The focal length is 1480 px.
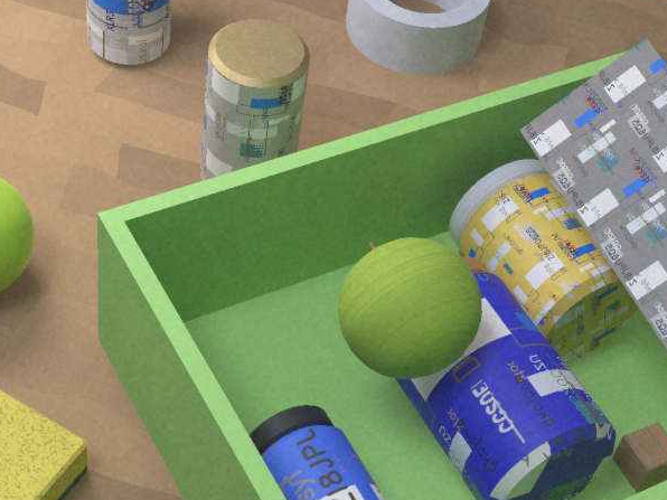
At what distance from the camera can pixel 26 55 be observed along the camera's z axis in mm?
1110

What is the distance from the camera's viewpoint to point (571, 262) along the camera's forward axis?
36.11 inches

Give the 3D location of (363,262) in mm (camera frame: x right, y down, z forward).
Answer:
(17, 7, 827)

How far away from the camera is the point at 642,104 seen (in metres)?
0.897

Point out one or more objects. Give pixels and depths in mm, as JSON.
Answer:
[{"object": "can", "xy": [252, 95], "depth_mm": 949}, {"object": "jar", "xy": [513, 414], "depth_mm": 837}]

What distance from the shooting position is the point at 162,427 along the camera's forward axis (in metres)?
0.871

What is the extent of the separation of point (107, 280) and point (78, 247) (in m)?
0.121

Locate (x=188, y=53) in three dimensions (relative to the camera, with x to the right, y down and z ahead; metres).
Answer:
(-0.111, -0.150, 1.132)

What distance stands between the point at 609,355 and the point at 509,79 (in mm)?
270

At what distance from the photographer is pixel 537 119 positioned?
36.39 inches

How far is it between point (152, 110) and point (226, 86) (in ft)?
0.493

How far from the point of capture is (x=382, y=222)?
0.989m

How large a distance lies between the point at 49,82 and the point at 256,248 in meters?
0.255

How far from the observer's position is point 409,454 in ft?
2.994

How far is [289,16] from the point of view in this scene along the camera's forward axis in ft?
3.852
